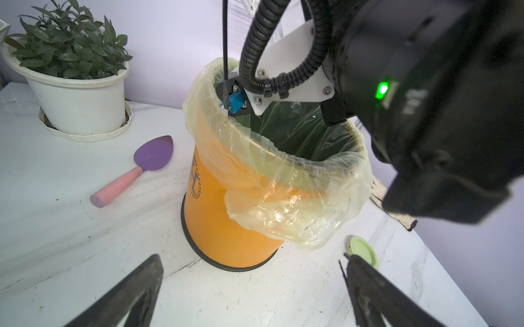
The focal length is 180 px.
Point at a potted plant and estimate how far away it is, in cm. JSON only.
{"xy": [71, 58], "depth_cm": 29.9}
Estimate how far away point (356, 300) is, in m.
0.090
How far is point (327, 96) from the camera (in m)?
0.152
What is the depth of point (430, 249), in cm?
61.4
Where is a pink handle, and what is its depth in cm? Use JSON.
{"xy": [106, 194], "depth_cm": 31.1}
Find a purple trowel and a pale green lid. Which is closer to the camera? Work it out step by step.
Purple trowel: at (153, 154), depth ≈ 42.6 cm
Pale green lid: at (357, 247), depth ≈ 47.2 cm
Comparison: 42.6 < 47.2
Closer: purple trowel
